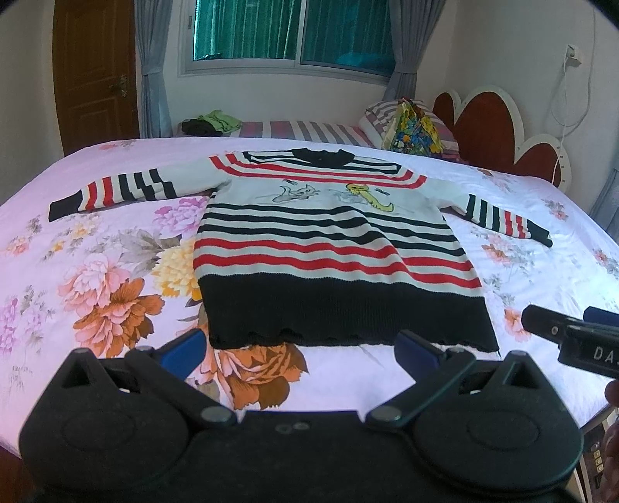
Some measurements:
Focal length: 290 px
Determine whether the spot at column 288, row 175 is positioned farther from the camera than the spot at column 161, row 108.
no
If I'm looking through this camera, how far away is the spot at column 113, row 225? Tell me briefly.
37.2 centimetres or so.
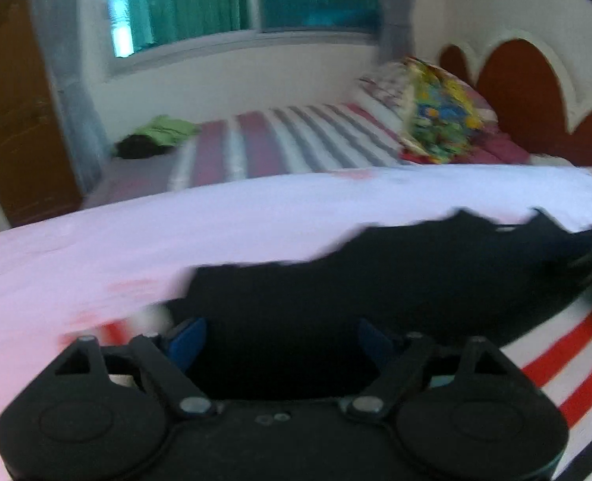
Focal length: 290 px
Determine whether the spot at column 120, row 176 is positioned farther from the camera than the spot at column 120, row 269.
yes
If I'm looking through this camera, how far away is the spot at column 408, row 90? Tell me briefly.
108.9 centimetres or so.
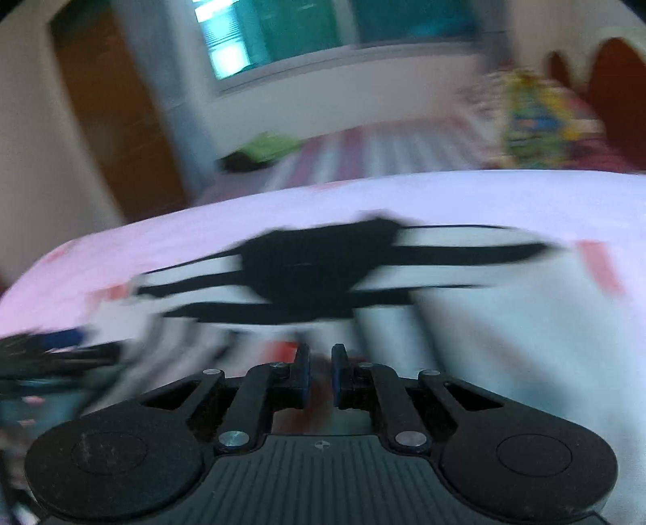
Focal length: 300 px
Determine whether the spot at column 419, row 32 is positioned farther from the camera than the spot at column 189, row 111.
no
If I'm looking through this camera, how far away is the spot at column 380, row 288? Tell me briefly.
20.2 centimetres or so.
